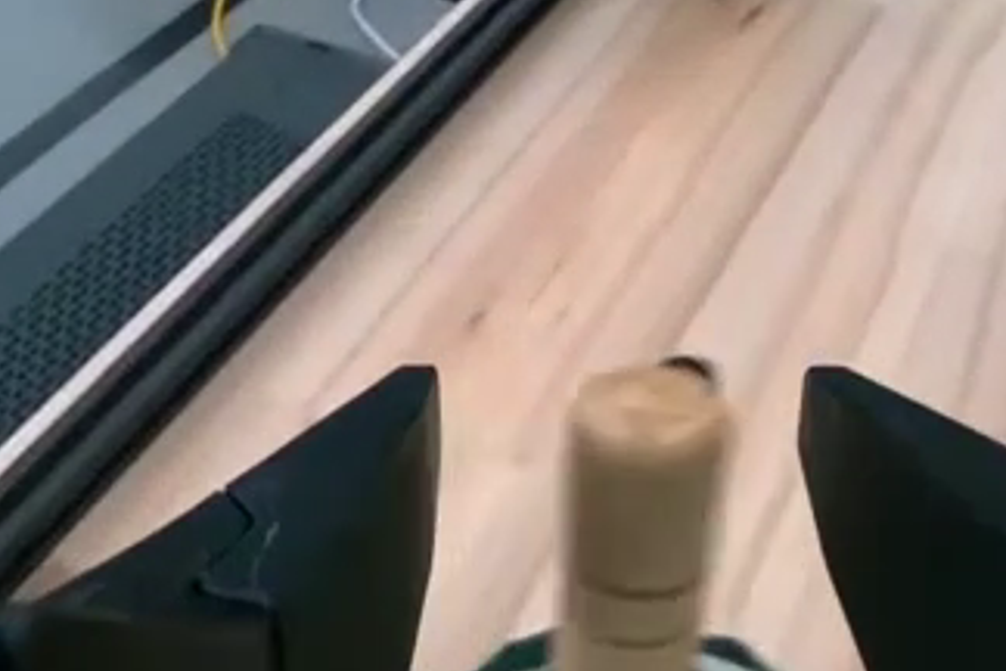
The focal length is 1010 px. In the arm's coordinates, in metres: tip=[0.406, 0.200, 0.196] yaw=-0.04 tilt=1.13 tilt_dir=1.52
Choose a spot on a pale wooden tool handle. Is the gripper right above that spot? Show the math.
Pale wooden tool handle: at (641, 532)
Where the gripper would land: (629, 420)
Offset right in the image ≈ 0.001 m
Offset up in the image ≈ -0.011 m
Image right, in the arm's axes = (cos(yaw), sin(yaw)) = (cos(-0.04), sin(-0.04)) = (0.999, -0.040)
Image up, in the arm's axes = (-sin(yaw), cos(yaw)) = (0.040, 0.999)
Move = offset right · image right + offset up · image up = 0.001 · (0.999, -0.040) + (-0.011) · (0.040, 0.999) = (0.001, -0.011) m
Goal = tip + move = (0.406, 0.200) + (0.001, -0.011) = (0.407, 0.189) m
Distance to move = √(0.001² + (-0.011)²) = 0.011 m
Lined up (within 0.02 m)? 0.011 < 0.02, so yes
